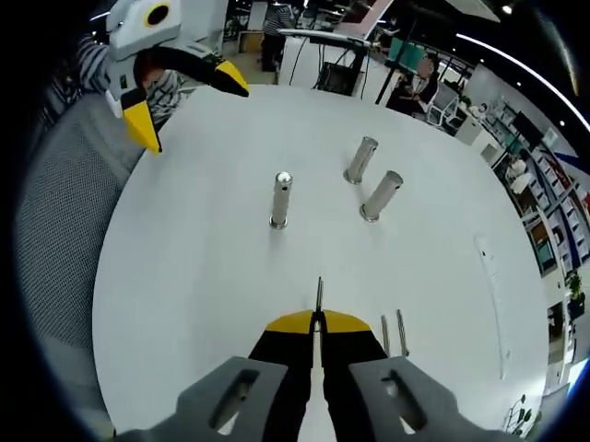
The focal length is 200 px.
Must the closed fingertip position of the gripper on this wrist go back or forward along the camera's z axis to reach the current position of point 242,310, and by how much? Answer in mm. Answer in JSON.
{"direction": "forward", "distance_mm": 24}

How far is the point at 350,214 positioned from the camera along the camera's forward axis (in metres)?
0.229

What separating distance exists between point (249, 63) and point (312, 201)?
160.58 inches

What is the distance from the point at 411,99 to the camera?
158.5 cm

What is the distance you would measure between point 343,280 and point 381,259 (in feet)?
0.178

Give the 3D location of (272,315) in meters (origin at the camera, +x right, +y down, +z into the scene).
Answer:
(-0.029, 0.078, 0.154)

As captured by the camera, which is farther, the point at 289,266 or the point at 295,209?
the point at 295,209

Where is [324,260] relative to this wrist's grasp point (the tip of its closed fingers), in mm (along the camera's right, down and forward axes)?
(13, -27, 66)

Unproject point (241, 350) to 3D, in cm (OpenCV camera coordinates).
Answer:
(-5.4, 10.4, 13.1)

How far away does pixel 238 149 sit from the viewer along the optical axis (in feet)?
0.823

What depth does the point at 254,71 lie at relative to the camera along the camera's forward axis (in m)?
2.392

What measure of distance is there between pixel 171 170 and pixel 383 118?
1.603 ft

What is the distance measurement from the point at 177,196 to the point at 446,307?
361mm

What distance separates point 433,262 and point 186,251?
29.4cm

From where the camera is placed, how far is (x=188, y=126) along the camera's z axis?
0.867 feet

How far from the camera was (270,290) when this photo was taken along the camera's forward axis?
165 millimetres

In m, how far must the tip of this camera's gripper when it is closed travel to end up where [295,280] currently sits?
0.052

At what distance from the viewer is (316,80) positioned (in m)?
1.506

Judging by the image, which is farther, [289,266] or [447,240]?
[447,240]

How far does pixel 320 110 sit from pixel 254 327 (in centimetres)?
40.8

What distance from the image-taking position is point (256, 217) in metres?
0.201

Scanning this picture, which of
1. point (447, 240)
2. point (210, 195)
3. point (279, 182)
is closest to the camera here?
point (279, 182)

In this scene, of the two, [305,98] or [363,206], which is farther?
[305,98]

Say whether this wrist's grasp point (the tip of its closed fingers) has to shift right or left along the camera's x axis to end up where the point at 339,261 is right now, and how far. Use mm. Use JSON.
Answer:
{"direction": "right", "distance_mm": 30}

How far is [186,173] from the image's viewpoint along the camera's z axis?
0.212 metres

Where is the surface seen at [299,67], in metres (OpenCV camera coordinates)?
(-0.071, -1.511, 1.419)

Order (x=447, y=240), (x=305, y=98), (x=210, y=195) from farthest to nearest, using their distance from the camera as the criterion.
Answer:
(x=305, y=98), (x=447, y=240), (x=210, y=195)
